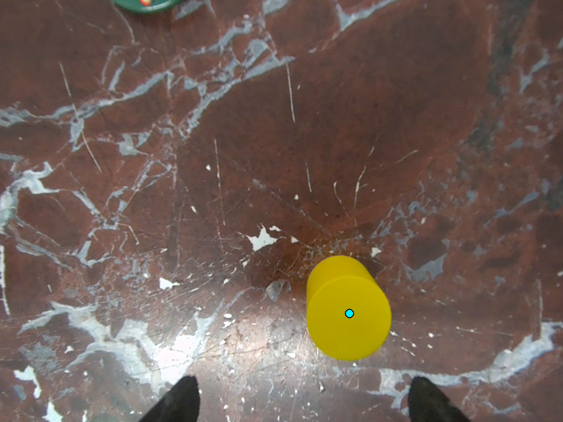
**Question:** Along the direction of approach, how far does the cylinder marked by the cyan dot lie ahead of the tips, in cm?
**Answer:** 1.3 cm

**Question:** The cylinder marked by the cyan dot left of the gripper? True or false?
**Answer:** False

